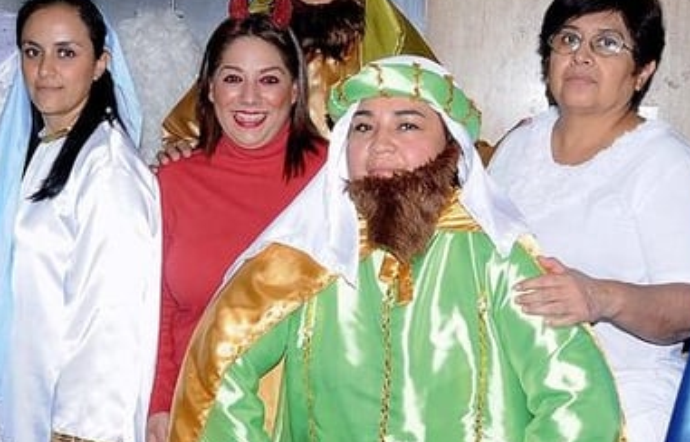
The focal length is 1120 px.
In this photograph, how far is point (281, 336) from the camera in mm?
2383

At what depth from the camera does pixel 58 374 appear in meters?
2.82

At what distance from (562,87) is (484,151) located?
646mm

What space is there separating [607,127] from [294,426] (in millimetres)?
1071

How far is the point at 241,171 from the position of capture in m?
2.93

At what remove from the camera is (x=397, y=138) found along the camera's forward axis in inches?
92.4

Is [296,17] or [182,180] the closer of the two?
[182,180]

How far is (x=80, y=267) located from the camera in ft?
9.15

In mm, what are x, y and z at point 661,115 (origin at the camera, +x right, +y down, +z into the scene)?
(1366, -454, 5089)

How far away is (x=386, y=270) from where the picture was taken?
7.71 ft

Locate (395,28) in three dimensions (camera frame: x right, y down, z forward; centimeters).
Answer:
(16, -61, 364)

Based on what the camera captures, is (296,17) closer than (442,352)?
No

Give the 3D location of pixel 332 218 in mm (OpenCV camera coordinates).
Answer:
(-28, -5, 2387)

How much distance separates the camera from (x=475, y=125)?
97.5 inches

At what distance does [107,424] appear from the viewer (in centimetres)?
271

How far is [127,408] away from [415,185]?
0.97m

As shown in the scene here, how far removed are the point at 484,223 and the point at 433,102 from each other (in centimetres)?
27

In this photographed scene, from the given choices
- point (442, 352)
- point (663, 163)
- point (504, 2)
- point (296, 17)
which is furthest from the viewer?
point (504, 2)

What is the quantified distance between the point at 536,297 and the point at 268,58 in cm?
104

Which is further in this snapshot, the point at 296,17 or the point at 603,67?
the point at 296,17

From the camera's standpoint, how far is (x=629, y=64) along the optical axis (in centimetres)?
278

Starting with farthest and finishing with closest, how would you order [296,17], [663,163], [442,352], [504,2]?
1. [504,2]
2. [296,17]
3. [663,163]
4. [442,352]

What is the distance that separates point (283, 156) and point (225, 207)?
0.20m
